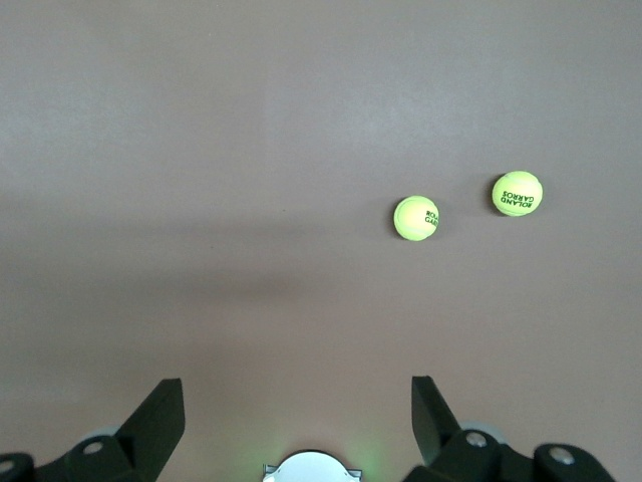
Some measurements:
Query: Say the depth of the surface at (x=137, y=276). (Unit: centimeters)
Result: The surface at (x=137, y=276) sits about 66.7 centimeters away.
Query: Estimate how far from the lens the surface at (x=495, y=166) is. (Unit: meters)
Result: Looks like 0.614 meters.
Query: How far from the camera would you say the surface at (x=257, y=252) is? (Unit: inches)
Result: The depth is 25.7 inches.
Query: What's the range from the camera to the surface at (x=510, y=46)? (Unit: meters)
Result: Maybe 0.577 meters.
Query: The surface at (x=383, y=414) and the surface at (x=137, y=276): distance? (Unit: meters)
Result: roughly 0.501 meters
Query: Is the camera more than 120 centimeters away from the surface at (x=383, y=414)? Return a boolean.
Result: False
